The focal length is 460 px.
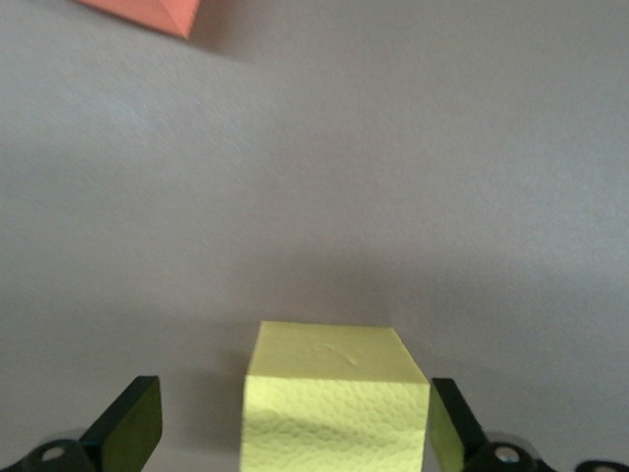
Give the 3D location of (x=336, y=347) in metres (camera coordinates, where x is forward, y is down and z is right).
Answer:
(0.182, 0.044, 0.009)

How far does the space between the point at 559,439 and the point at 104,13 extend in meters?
0.287

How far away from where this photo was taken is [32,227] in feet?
0.668

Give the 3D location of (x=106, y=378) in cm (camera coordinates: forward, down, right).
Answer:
(21.1, 6.5, -9.5)

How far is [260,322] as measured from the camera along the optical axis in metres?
0.210

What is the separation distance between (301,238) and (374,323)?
0.171 feet

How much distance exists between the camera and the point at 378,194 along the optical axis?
20.5cm

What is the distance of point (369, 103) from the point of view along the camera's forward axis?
201 mm

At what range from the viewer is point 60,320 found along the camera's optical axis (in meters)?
0.208

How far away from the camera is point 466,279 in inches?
8.28

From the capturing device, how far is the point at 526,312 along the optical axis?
0.212m

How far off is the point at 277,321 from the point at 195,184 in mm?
72

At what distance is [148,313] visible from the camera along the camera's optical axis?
0.208 m

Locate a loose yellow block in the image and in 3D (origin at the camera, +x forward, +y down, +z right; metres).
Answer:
(336, 415), at (0.150, 0.059, 0.007)

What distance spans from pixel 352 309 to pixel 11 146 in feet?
0.547
